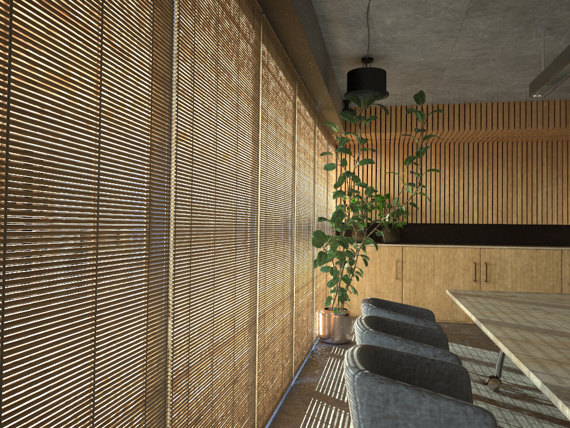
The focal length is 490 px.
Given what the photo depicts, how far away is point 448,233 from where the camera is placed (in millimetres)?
8928

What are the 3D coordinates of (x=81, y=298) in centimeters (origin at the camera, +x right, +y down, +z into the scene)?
(-59, 25, 144)

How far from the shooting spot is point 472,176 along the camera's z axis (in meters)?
8.68

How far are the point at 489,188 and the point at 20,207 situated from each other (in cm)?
855

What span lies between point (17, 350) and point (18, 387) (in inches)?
3.6

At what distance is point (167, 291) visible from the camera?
6.60 feet

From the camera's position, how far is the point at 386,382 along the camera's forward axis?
208 cm

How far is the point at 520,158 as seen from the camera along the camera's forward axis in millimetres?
8536

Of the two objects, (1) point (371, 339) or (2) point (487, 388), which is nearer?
(1) point (371, 339)

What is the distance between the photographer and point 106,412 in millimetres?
1571

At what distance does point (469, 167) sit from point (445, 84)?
2473 mm

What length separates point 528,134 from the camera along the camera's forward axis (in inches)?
312

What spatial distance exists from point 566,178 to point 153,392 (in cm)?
847

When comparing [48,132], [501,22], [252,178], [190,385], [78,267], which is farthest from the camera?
[501,22]

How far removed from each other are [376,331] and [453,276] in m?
5.59

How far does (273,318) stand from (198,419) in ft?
5.46

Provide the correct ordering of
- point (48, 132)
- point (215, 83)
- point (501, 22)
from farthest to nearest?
1. point (501, 22)
2. point (215, 83)
3. point (48, 132)

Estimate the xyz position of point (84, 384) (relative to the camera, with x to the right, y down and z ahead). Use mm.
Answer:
(-592, 505, 1460)

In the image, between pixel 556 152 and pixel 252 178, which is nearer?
pixel 252 178

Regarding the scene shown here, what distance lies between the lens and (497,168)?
340 inches

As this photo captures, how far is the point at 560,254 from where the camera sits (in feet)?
25.7

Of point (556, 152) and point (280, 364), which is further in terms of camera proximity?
point (556, 152)

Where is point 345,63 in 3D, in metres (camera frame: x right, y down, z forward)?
(0.72, -1.79, 5.86)
